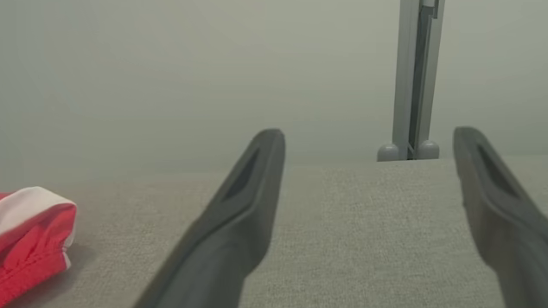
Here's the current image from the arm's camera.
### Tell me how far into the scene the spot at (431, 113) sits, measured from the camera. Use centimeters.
72.9

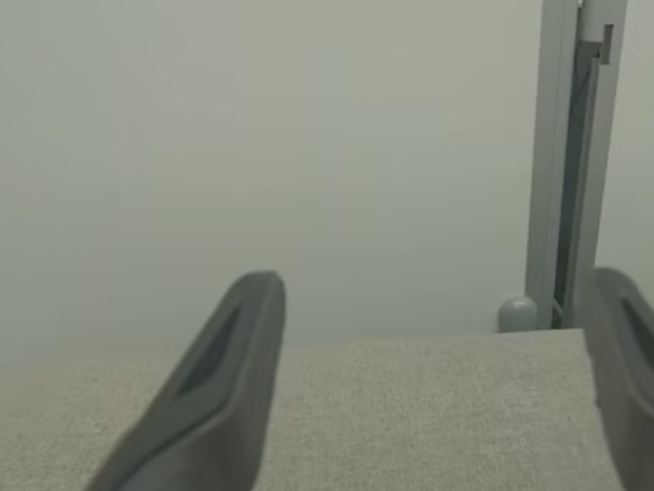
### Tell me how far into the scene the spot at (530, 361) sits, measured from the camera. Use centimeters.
39.9

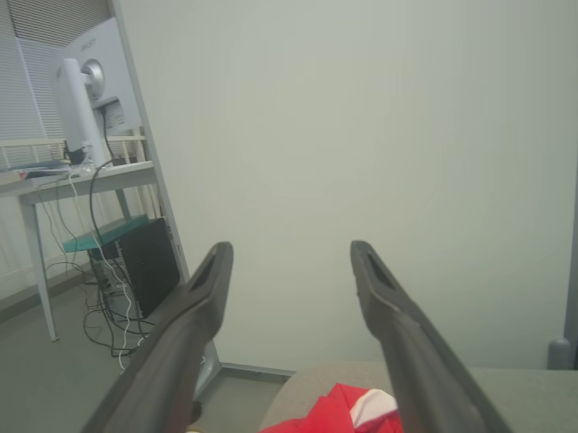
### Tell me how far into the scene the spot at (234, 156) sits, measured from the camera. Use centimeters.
74.0

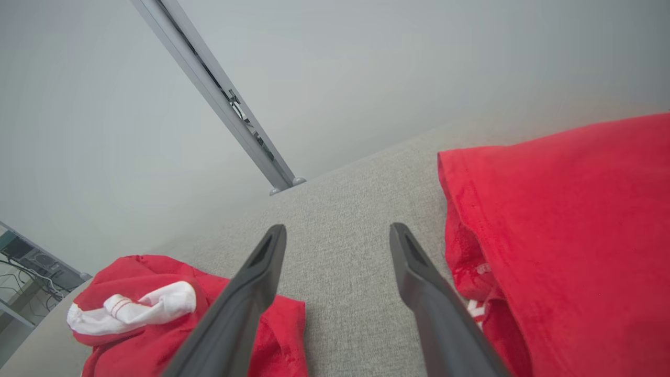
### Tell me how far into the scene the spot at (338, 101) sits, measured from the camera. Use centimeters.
58.4

